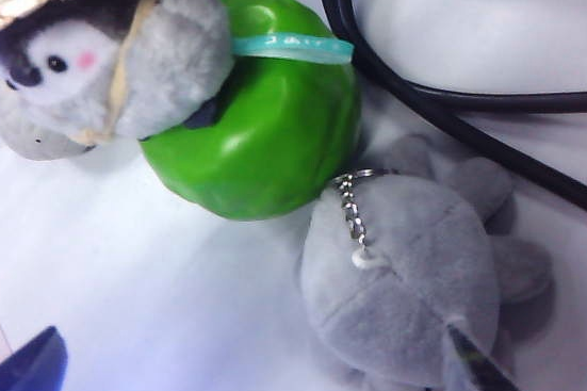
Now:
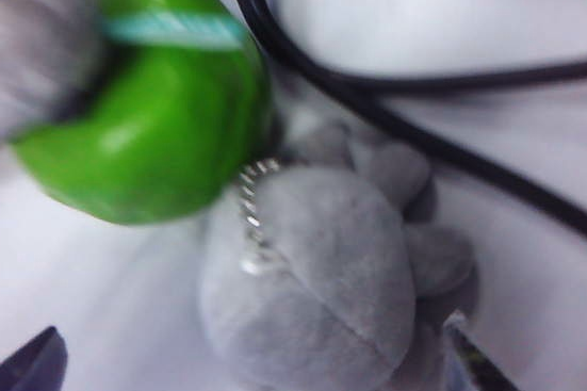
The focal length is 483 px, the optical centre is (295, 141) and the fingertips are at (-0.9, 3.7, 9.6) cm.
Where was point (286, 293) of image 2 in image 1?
[387, 287]
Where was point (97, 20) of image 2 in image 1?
[231, 37]
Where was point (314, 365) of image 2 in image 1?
[412, 353]
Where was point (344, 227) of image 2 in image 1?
[439, 232]
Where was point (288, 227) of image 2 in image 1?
[388, 229]
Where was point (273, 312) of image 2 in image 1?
[375, 303]
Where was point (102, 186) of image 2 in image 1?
[220, 183]
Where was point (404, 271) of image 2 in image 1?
[491, 276]
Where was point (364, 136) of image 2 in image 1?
[446, 151]
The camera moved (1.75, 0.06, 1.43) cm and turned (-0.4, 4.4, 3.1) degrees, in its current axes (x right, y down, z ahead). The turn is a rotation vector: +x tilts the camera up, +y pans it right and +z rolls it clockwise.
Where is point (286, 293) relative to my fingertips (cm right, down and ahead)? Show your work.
Match in image 1: (387, 287)
Lens distortion: small
With the camera's turn undone = (387, 287) rotated by (0.4, -4.4, -3.1) degrees = (356, 277)
Shift in x = 356 - 286 = 70 px
Pixels from centre = 356 - 295 = 61 px
Depth = (focal length * move right - pixels from centre * move ahead) / shift = (483 * 1.75 - 61 * 1.43) / 70 = (845.25 - 87.23) / 70 = 758.02 / 70 = 10.8 cm
Right of the camera = (x - centre x) * depth / focal length = (286 - 295) * 10.8 / 483 = -0.2 cm
Down from the camera = (y - centre y) * depth / focal length = (293 - 141) * 10.8 / 483 = 3.4 cm
From the fingertips = (right, down, depth) - fingertips = (-0.2, 3.4, 10.8) - (-0.9, 3.7, 9.6) = (0.7, -0.3, 1.2) cm
Between the fingers? maybe
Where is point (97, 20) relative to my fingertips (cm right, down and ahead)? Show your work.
Match in image 1: (231, 37)
Lens distortion: small
With the camera's turn undone = (231, 37) rotated by (0.4, -4.4, -3.1) degrees = (187, 37)
Shift in x = 187 - 97 = 90 px
Pixels from centre = 187 - 295 = -108 px
Depth = (focal length * move right - pixels from centre * move ahead) / shift = (483 * 1.75 - (-108) * 1.43) / 90 = (845.25 - (-154.44)) / 90 = 999.69 / 90 = 11.1 cm
Right of the camera = (x - centre x) * depth / focal length = (97 - 295) * 11.1 / 483 = -4.6 cm
Down from the camera = (y - centre y) * depth / focal length = (20 - 141) * 11.1 / 483 = -2.8 cm
From the fingertips = (right, down, depth) - fingertips = (-4.6, -2.8, 11.1) - (-0.9, 3.7, 9.6) = (-3.7, -6.5, 1.5) cm
Between the fingers? no
